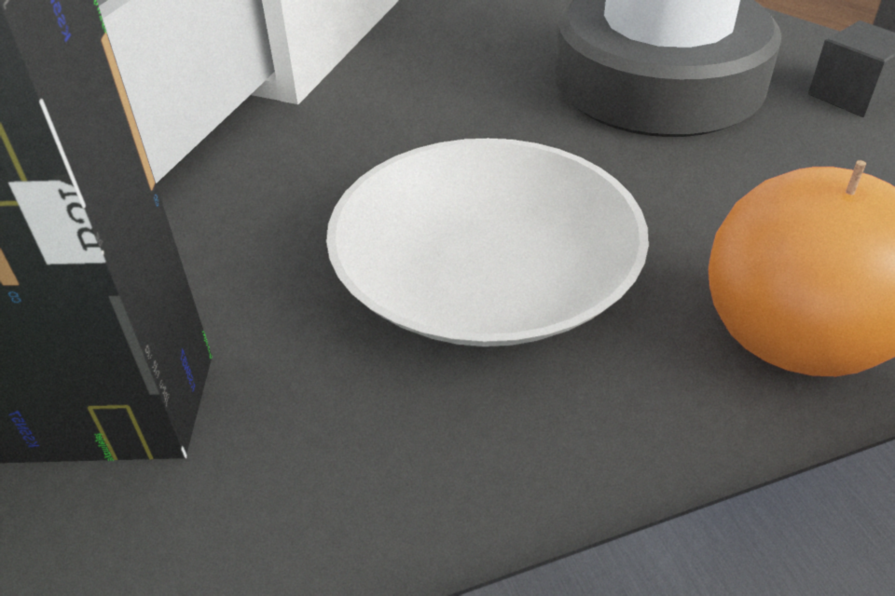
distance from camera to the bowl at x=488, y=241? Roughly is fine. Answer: about 12 inches
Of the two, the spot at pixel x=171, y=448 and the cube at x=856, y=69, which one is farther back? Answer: the cube at x=856, y=69
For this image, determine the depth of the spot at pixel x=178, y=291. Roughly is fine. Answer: about 10 inches
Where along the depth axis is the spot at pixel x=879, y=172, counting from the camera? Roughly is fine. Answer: about 14 inches
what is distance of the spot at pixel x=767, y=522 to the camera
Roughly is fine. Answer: about 9 inches
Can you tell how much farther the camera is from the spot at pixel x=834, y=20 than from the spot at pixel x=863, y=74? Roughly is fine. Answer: about 76 inches
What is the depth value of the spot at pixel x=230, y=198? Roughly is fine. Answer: about 14 inches
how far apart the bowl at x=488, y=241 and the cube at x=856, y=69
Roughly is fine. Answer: about 8 inches
